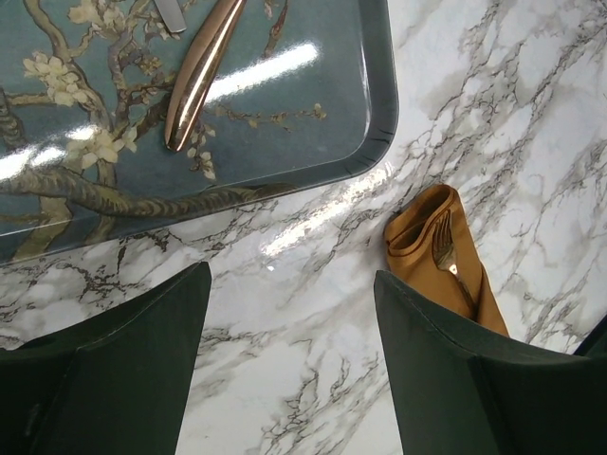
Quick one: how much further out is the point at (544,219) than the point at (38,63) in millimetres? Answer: 205 millimeters
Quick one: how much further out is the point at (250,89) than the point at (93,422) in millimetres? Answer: 147 millimeters
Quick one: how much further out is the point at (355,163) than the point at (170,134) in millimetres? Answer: 52 millimeters
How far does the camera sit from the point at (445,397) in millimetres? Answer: 75 millimeters
